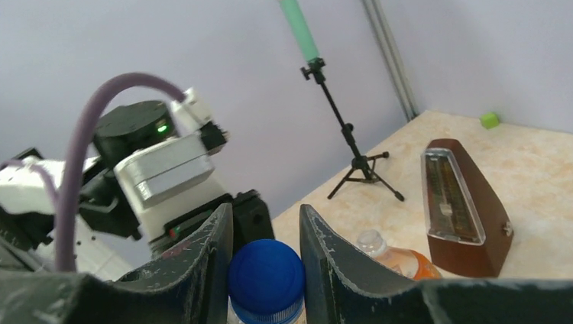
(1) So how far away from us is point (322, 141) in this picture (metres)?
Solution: 0.91
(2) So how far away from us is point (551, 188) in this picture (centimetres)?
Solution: 54
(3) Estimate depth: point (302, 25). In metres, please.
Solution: 0.67
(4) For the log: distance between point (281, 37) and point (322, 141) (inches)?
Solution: 11
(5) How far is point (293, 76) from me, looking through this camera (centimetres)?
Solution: 84
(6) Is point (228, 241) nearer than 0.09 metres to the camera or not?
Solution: No.
